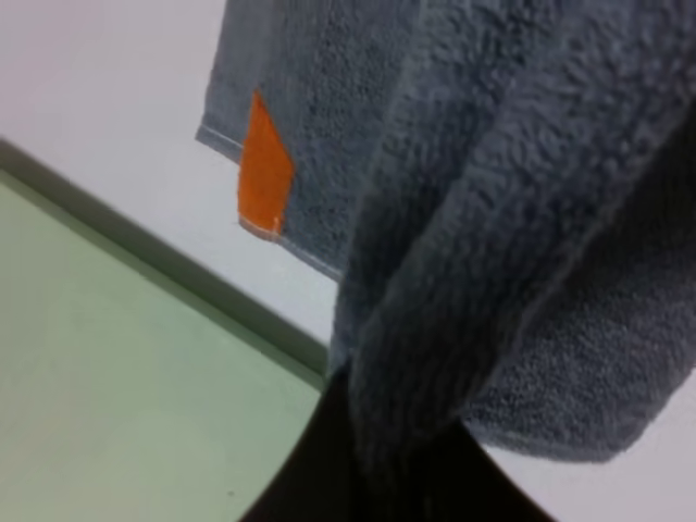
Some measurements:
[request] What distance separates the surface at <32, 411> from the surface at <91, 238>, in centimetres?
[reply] That's roughly 12.1 cm.
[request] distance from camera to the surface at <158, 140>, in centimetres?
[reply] About 25.0 cm.
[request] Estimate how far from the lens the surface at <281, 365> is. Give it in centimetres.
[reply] Close to 26.1 cm.
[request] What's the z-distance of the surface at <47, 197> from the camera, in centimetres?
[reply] Roughly 28.6 cm from the viewpoint.
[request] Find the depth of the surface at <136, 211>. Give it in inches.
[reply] I'd estimate 10.5 in.
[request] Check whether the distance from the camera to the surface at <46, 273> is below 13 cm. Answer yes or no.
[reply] No.
